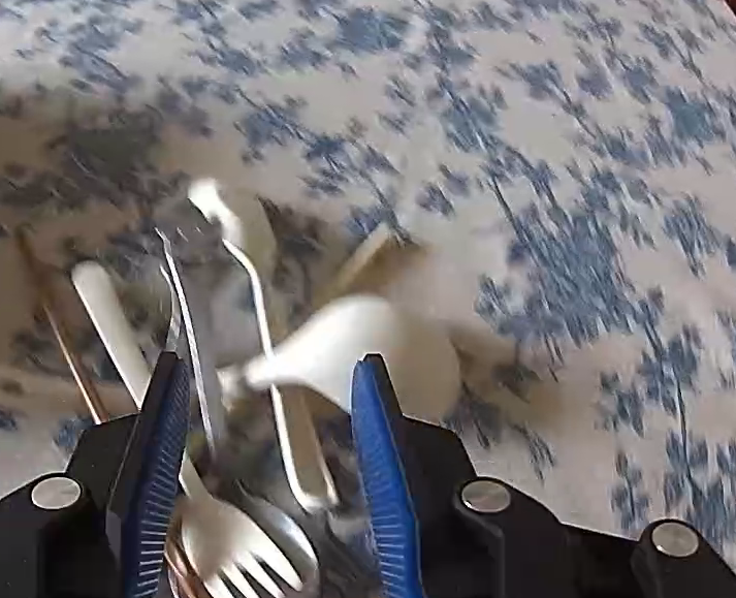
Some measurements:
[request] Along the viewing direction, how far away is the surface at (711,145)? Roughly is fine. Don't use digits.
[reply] Thirty-seven centimetres
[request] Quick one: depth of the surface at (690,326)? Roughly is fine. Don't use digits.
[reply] Twenty-seven centimetres
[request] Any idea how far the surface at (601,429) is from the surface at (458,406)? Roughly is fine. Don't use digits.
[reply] Six centimetres
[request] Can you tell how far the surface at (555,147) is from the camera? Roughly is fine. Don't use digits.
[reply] Thirty-four centimetres
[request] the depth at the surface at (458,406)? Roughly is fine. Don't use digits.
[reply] Twenty-three centimetres
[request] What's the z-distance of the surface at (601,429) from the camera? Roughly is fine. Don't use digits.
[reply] Twenty-three centimetres
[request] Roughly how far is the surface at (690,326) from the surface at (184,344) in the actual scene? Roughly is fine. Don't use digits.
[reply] Twenty-two centimetres
